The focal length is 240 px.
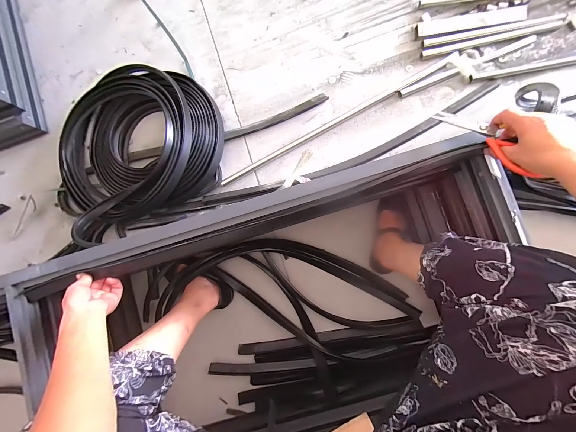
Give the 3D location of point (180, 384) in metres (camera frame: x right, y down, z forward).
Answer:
(-0.302, 0.471, 0.679)

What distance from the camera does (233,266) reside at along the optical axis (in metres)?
0.732

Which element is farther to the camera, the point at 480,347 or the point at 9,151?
the point at 9,151

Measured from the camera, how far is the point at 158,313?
713 millimetres

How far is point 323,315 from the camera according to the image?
73.1 centimetres

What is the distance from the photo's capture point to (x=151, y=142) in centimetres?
80.6

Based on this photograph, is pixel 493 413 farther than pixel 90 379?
No

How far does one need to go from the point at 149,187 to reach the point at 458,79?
991mm

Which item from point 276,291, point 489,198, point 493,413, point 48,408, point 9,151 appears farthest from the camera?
point 9,151

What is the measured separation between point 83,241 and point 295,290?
646mm

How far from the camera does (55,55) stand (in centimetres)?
82.1

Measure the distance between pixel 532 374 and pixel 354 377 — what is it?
1.858 feet

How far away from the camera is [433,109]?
75.6 cm

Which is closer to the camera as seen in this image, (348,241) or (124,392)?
(124,392)

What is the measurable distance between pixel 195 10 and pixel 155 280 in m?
0.895

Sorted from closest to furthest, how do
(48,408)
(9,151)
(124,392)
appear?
(48,408) < (124,392) < (9,151)

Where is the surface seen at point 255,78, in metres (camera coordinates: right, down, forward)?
(-0.108, -0.454, 0.802)

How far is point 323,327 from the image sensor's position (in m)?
0.721

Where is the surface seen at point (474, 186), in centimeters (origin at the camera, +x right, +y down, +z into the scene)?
(37.5, -5.9, 48.8)

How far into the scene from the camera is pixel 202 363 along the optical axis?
0.729 m

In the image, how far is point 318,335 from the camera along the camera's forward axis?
0.714 meters

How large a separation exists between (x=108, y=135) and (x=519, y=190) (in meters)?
1.243

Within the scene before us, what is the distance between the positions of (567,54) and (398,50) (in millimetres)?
521
